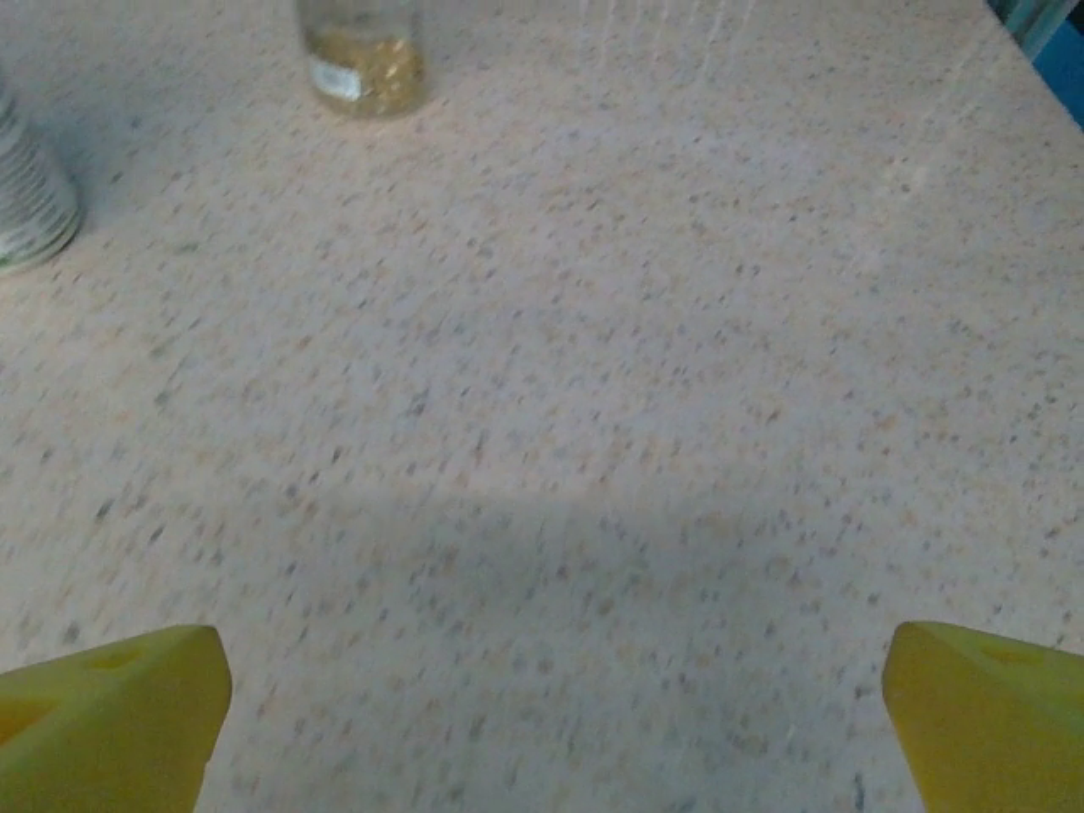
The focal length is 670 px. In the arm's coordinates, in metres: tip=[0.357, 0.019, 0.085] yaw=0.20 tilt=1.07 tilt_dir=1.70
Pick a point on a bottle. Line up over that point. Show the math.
Bottle: at (363, 43)
Where the gripper would land: (515, 741)
Gap right in the image ≈ -0.064 m
Gap up in the image ≈ 0.226 m
Image right, in the arm's axes = (cos(yaw), sin(yaw)) = (cos(0.20), sin(0.20)) = (0.980, 0.199)
Image up, in the arm's axes = (-sin(yaw), cos(yaw)) = (-0.199, 0.980)
Move = gap right × image right + gap up × image up = -0.064 × (0.980, 0.199) + 0.226 × (-0.199, 0.980) = (-0.108, 0.209) m
Goal = tip + move = (0.357, 0.019) + (-0.108, 0.209) = (0.249, 0.228) m
Length of the move = √((-0.108)² + 0.209²) = 0.235 m
Lined up before moving (within 0.02 m)? 0.235 ≥ 0.02, so no
